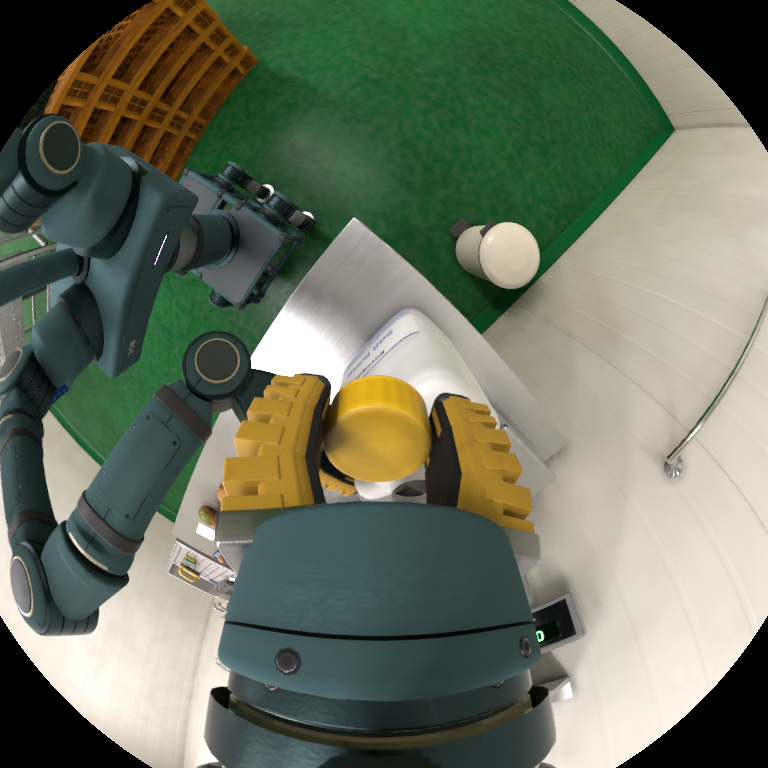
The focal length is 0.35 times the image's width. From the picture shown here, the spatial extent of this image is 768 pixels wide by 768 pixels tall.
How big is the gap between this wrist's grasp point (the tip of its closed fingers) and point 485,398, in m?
0.168

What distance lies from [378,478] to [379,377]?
4.7 centimetres

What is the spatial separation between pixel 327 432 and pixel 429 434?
4.1cm

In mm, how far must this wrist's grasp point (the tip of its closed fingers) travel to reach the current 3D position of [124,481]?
220

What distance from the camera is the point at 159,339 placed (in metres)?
1.301

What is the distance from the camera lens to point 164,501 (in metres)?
2.243

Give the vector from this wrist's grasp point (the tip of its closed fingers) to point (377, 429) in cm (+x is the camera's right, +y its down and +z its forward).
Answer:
(0.0, -0.1, -1.1)

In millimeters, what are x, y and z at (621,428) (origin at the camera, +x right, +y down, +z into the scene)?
(559, 105, 457)

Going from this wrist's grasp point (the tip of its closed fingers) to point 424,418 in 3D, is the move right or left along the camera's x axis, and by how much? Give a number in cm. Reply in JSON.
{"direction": "right", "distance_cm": 1.9}

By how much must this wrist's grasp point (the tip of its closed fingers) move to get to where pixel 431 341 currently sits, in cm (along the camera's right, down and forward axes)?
(5.0, -6.1, 14.9)

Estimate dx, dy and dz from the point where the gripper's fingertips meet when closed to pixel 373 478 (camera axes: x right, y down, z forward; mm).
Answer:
(-3, 26, 4)

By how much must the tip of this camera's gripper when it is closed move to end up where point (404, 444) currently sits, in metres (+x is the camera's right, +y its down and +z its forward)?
(0.011, 0.006, -0.007)

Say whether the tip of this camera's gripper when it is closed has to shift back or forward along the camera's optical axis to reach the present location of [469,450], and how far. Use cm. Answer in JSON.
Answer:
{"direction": "back", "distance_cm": 3.1}

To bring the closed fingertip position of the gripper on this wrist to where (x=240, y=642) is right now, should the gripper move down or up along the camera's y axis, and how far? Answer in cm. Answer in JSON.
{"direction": "down", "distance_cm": 2.1}

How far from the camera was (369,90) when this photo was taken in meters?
0.713

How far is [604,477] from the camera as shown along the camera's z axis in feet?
1.425

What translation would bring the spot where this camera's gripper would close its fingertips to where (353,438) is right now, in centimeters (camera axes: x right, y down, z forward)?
(-1.0, 0.4, -0.9)

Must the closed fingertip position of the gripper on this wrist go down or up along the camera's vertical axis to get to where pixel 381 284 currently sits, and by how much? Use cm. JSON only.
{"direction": "up", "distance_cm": 16.1}

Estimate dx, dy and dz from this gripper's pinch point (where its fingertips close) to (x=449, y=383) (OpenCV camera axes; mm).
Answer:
(54, -19, 91)

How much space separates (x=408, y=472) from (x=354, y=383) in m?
0.047
